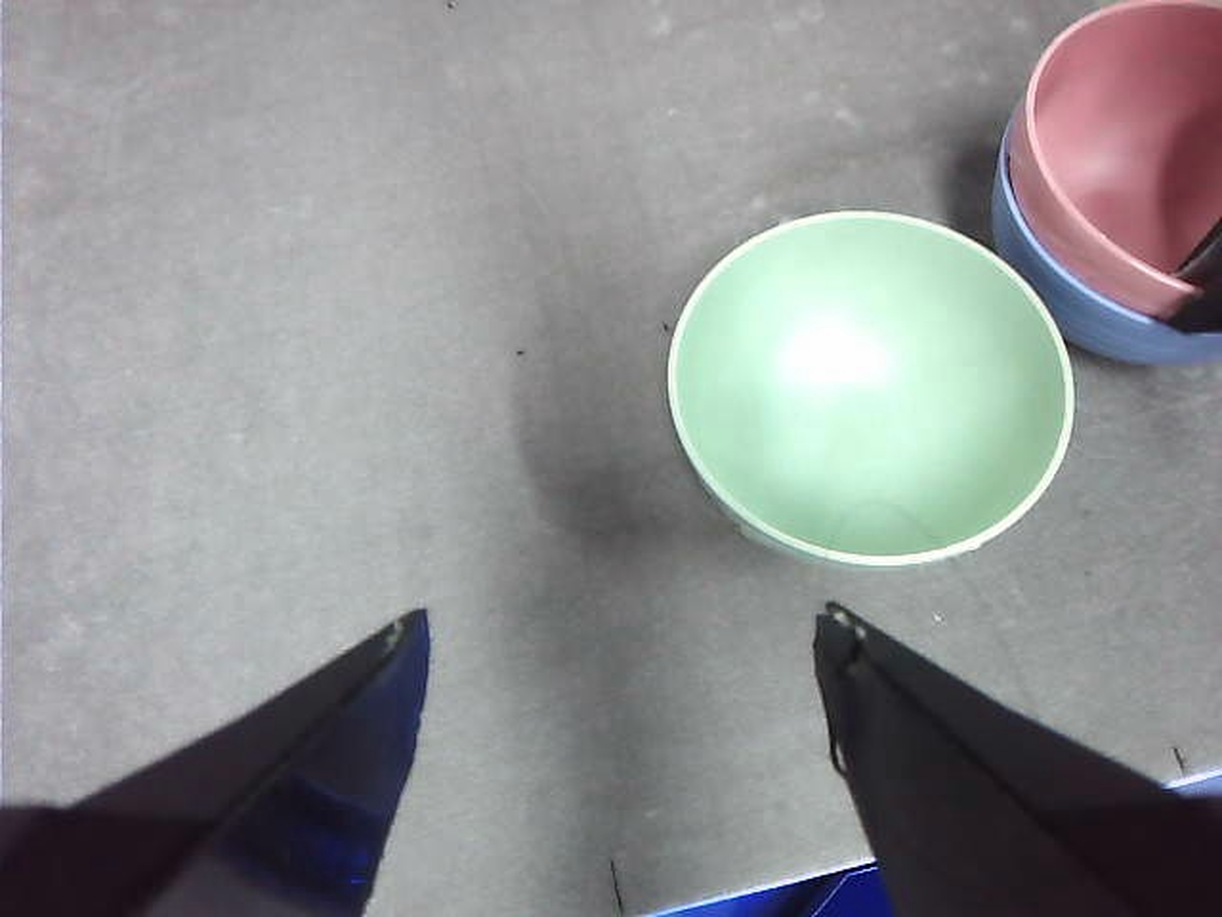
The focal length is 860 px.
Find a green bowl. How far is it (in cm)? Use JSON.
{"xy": [871, 381], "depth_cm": 39.5}
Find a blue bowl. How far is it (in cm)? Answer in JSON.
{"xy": [1093, 319], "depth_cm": 34.6}
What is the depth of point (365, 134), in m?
0.483
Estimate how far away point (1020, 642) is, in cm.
35.7
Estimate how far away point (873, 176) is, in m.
0.447
